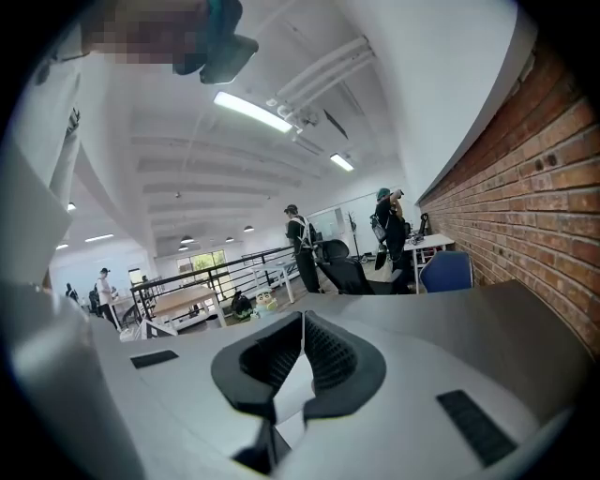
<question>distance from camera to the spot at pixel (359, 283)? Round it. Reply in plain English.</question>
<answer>Maybe 1.1 metres.</answer>
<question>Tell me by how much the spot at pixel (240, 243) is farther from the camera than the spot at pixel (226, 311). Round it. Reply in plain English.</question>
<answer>Estimated 3.2 metres.</answer>
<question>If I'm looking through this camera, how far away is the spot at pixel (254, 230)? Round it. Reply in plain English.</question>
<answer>I'd say 5.9 metres.</answer>
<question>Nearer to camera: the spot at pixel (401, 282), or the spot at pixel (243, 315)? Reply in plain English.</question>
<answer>Going with the spot at pixel (401, 282).</answer>
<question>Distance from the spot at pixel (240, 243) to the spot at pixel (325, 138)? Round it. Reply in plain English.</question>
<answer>My estimate is 5.2 metres.</answer>
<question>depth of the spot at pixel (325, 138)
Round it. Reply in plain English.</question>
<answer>The spot at pixel (325, 138) sits about 2.2 metres away.</answer>
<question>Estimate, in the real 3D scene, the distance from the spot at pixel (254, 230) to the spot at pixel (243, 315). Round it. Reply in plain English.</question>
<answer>Roughly 4.1 metres in a straight line.</answer>
